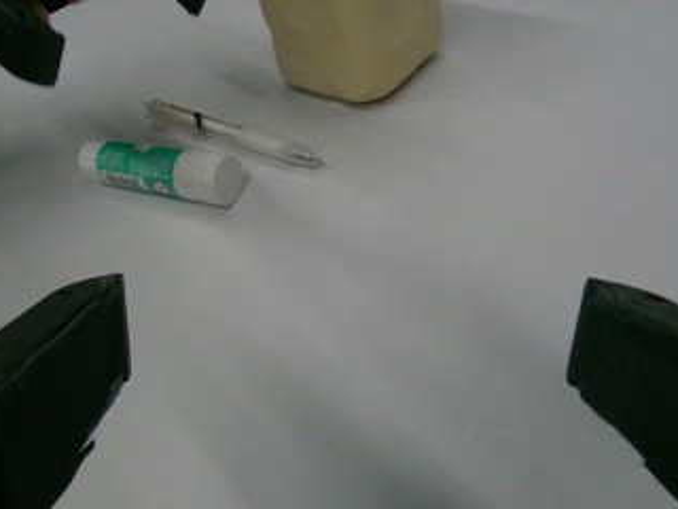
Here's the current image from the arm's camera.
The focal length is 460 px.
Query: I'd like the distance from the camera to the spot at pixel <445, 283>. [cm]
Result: 18.5 centimetres
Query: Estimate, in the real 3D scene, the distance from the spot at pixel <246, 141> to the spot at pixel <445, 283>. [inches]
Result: 5.5 inches
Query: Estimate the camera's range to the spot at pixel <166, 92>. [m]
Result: 0.320 metres
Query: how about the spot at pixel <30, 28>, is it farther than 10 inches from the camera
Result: nope
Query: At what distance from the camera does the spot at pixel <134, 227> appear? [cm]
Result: 23.8 centimetres
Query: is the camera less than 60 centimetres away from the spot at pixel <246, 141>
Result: yep
